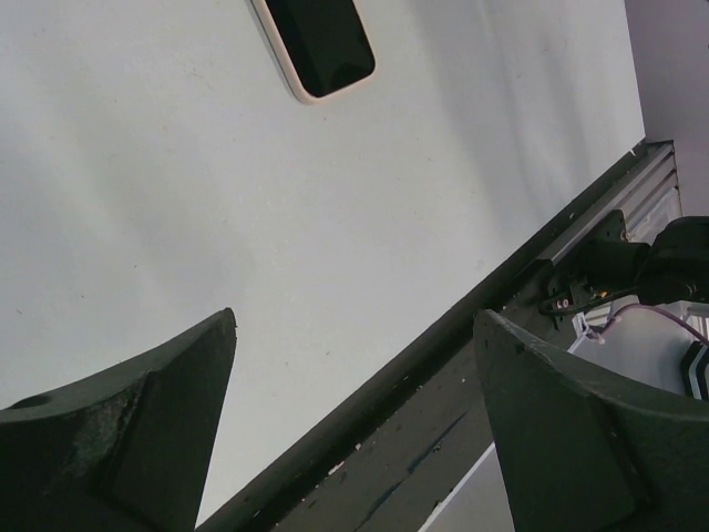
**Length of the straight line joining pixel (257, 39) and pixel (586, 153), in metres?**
Straight line: 0.436 m.

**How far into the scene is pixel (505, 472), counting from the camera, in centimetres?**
Depth: 11.7 cm.

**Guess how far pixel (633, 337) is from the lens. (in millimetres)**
That's 638 mm.

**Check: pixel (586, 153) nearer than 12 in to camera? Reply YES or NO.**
NO

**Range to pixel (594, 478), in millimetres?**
About 73 mm.

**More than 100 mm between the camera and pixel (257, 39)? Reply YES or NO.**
YES

